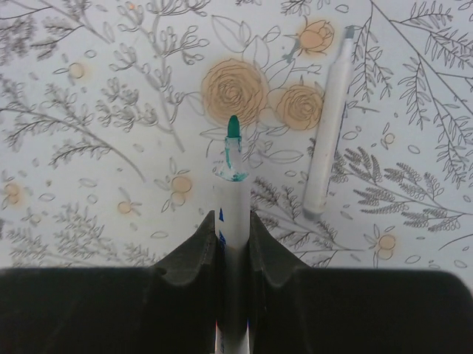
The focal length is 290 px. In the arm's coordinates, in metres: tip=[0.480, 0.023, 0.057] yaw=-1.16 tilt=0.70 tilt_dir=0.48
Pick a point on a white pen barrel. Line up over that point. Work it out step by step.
White pen barrel: pixel (232, 195)
Where the gripper would land: (234, 217)
Offset right in the picture: about 0.003 m
Offset up in the picture: about 0.022 m
Picture right, in the arm's axes = (cos(yaw), sin(yaw)) = (cos(-1.16), sin(-1.16)) = (0.399, -0.917)
Picture up, in the arm's axes = (-sin(yaw), cos(yaw)) = (0.917, 0.399)
Move = offset right * picture right + offset up * picture up = 0.003 * (0.399, -0.917) + 0.022 * (0.917, 0.399) = (0.021, 0.006) m
New position = tip + move = (0.480, 0.023) + (0.021, 0.006) = (0.501, 0.029) m
Length of the move = sqrt(0.021^2 + 0.006^2) = 0.022 m
Lined up before moving (within 0.02 m)? 0.022 >= 0.02, so no
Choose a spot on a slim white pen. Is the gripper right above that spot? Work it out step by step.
Slim white pen: pixel (341, 73)
Where the gripper would land: (234, 217)
Offset right in the picture: about 0.057 m
Offset up in the picture: about 0.076 m
Picture right, in the arm's axes = (cos(yaw), sin(yaw)) = (cos(-1.16), sin(-1.16)) = (0.399, -0.917)
Picture up, in the arm's axes = (-sin(yaw), cos(yaw)) = (0.917, 0.399)
Move = offset right * picture right + offset up * picture up = 0.057 * (0.399, -0.917) + 0.076 * (0.917, 0.399) = (0.092, -0.022) m
New position = tip + move = (0.480, 0.023) + (0.092, -0.022) = (0.572, 0.001) m
Length of the move = sqrt(0.092^2 + (-0.022)^2) = 0.095 m
Lined up (within 0.02 m)? 0.095 >= 0.02, so no
